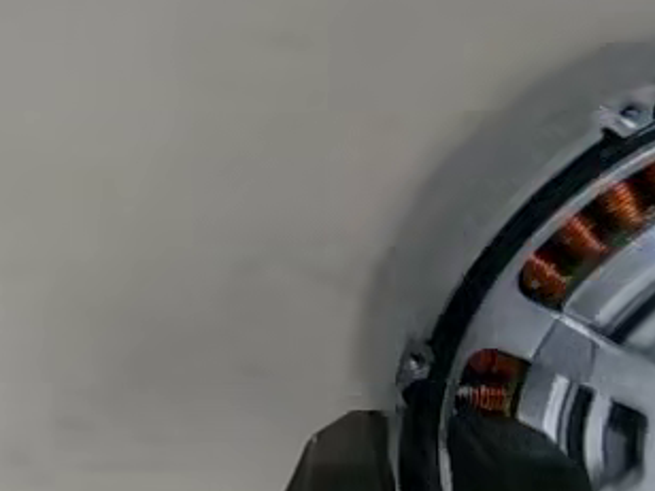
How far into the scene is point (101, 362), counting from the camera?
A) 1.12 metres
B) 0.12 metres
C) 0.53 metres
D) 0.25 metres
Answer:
B
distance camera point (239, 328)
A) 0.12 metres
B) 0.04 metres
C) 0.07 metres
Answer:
A
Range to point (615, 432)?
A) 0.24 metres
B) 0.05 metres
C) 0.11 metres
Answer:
C
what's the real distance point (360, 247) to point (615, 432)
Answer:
0.04 metres.
